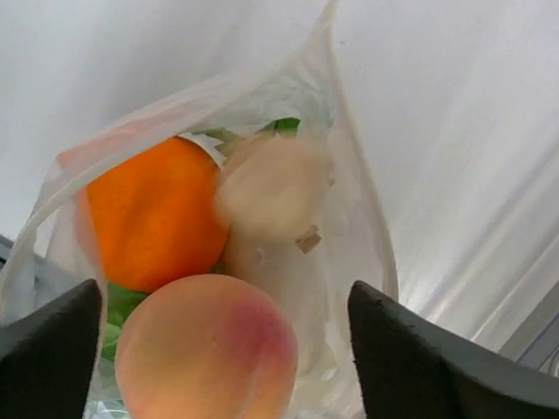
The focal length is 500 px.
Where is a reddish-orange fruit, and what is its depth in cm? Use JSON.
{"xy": [208, 361], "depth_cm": 19.2}
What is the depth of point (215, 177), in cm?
23.4
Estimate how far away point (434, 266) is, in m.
0.344
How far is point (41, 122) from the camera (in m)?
0.376
